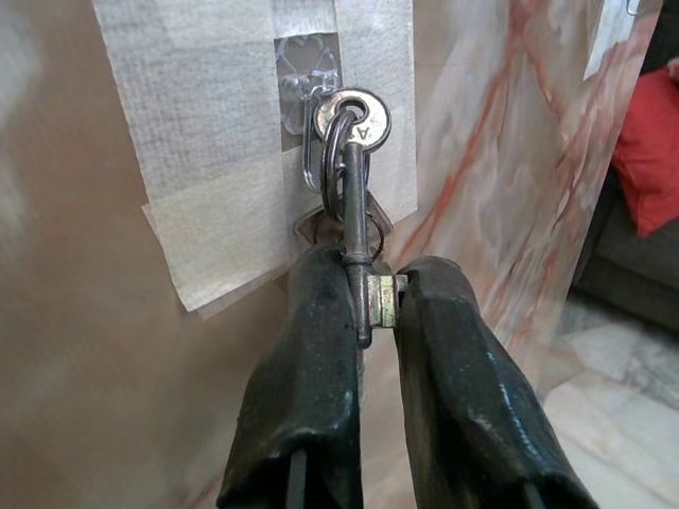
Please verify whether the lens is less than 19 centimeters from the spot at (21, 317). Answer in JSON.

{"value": true}

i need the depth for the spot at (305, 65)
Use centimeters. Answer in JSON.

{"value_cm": 10.9}

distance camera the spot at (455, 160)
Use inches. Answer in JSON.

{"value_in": 7.9}

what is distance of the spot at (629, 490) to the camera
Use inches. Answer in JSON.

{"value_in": 34.7}

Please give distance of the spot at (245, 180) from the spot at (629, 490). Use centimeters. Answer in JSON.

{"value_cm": 111.4}

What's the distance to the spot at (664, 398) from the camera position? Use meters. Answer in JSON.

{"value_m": 1.005}

